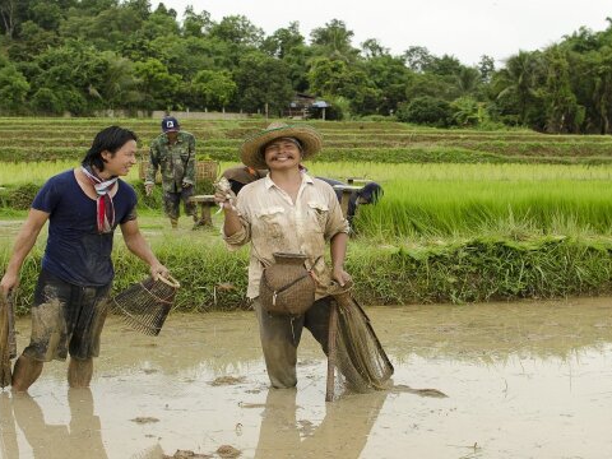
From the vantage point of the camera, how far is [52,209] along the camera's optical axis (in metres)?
4.40

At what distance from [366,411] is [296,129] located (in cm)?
135

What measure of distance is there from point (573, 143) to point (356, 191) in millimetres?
24372

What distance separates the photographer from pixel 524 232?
26.0 feet

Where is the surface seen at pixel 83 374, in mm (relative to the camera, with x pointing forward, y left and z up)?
(4736, 1098, -714)

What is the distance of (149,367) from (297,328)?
1037mm

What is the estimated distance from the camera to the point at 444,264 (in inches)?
295

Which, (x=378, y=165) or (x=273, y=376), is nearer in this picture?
(x=273, y=376)

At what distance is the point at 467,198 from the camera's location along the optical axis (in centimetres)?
946

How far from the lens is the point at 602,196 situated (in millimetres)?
9499

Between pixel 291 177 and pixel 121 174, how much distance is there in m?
0.80

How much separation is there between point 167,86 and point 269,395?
4922 cm

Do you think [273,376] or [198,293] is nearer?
[273,376]

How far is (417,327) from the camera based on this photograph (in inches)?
256

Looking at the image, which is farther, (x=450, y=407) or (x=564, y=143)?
(x=564, y=143)

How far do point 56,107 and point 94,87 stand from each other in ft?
10.6

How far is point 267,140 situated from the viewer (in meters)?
4.56

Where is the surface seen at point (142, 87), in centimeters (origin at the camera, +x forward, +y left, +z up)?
(5214, 888, 771)

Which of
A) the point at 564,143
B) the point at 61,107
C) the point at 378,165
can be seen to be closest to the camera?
the point at 378,165

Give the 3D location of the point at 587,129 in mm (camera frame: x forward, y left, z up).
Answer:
(51581, -14846, 5289)

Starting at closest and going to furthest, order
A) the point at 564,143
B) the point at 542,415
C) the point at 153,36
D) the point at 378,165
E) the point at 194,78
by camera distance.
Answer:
1. the point at 542,415
2. the point at 378,165
3. the point at 564,143
4. the point at 194,78
5. the point at 153,36

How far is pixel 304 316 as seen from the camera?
4803 mm

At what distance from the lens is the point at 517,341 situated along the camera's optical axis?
607 centimetres
